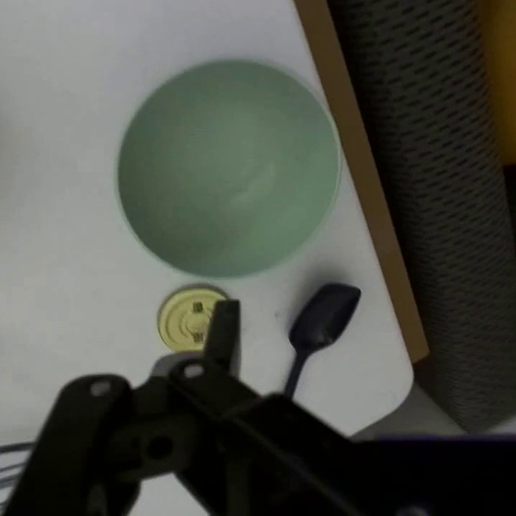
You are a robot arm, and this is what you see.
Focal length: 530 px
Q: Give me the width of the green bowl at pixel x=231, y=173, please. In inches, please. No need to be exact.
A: Looks like 6 inches.
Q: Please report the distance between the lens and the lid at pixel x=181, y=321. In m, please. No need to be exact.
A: The camera is 0.45 metres from the lid at pixel x=181, y=321.
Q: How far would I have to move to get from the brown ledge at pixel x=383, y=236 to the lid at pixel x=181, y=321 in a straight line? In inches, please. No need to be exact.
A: Roughly 9 inches in a straight line.
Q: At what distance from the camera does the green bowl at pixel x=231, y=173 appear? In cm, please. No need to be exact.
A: It's about 40 centimetres away.
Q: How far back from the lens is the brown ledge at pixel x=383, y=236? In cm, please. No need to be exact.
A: The brown ledge at pixel x=383, y=236 sits about 53 centimetres away.
